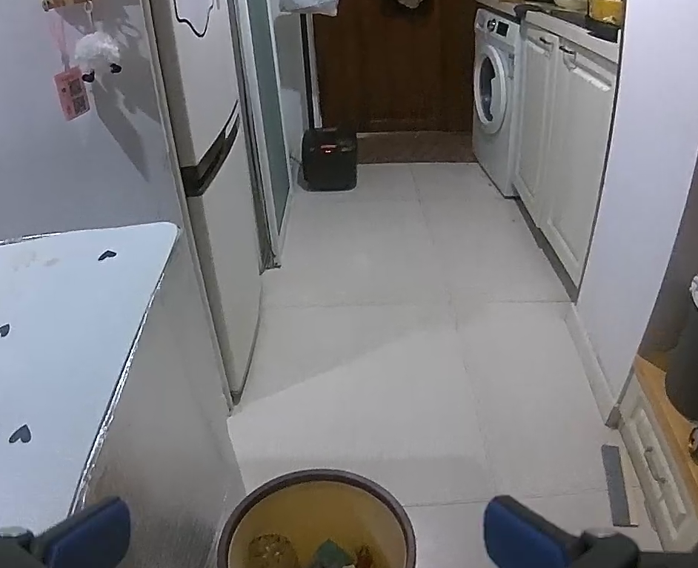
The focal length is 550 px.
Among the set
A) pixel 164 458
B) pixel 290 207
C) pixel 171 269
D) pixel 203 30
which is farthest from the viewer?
pixel 290 207

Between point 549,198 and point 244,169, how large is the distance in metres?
1.110

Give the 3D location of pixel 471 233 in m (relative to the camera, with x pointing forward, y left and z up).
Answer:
(2.256, -0.508, 0.217)

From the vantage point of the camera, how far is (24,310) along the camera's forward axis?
65.0 centimetres

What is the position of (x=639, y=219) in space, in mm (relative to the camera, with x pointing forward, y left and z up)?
(1246, -725, 183)

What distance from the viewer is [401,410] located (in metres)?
1.476

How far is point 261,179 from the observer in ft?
6.172

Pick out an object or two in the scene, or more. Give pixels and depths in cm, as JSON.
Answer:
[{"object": "fridge", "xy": [204, 147], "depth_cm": 116.2}]

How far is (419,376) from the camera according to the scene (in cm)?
158.5

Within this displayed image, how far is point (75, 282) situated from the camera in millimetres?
699

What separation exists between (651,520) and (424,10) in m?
2.662

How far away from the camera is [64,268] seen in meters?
0.733

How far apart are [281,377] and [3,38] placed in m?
1.181

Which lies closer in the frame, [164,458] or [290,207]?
[164,458]

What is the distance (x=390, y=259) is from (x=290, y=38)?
1301mm

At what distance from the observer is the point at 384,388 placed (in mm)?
1550

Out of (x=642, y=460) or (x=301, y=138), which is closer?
(x=642, y=460)

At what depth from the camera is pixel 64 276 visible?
0.710m
